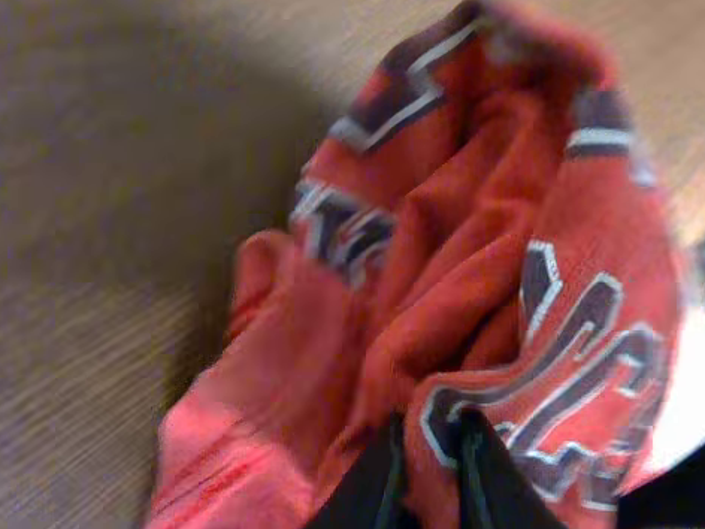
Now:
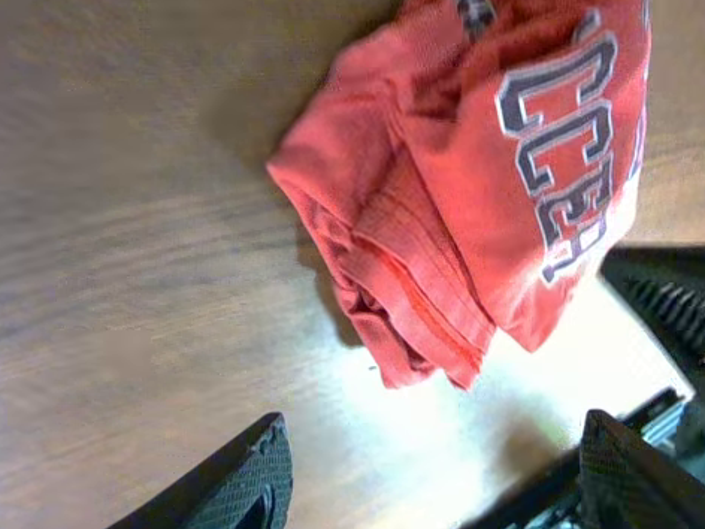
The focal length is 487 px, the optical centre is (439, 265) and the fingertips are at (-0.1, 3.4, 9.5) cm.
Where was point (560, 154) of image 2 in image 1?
[585, 418]
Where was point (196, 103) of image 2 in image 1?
out of view
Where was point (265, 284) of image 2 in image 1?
out of view
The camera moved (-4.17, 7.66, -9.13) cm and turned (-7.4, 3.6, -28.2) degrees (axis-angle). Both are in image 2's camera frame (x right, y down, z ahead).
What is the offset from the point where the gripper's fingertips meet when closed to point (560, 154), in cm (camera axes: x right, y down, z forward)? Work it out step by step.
Match in image 1: (585, 418)
Lens distortion: small
Without the rotation = (585, 418) rotated by (7.4, -3.6, 28.2) degrees = (479, 393)
Disparity in y = 393 − 154 = 239 px
Pixels from centre = 393 − 265 = 128 px
Depth = (focal length × move down − pixels from centre × move ahead) ÷ disparity = (487 × 7.66 − 128 × (-9.13)) ÷ 239 = (3730.42 − (-1168.64)) ÷ 239 = 4899.06 ÷ 239 = 20.5 cm
Right of the camera = (x − centre x) × depth ÷ focal length = (560 − 439) × 20.5 ÷ 487 = 5.1 cm
Down from the camera = (y − centre y) × depth ÷ focal length = (154 − 265) × 20.5 ÷ 487 = -4.7 cm
Offset = (right, down, depth) − fingertips = (5.1, -4.7, 20.5) − (-0.1, 3.4, 9.5) = (5.2, -8.1, 11.0) cm
Between the fingers? no
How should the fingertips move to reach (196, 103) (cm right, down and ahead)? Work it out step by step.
Match in image 1: out of view, so can't triangulate
Estimated depth ≈ 18.2 cm
Right of the camera = (x − centre x) × depth ÷ focal length = (196 − 439) × 18.2 ÷ 487 = -9.1 cm
Down from the camera = (y − centre y) × depth ÷ focal length = (103 − 265) × 18.2 ÷ 487 = -6.1 cm
Offset = (right, down, depth) − fingertips = (-9.1, -6.1, 18.2) − (-0.1, 3.4, 9.5) = (-9.0, -9.5, 8.7) cm
Between the fingers? no
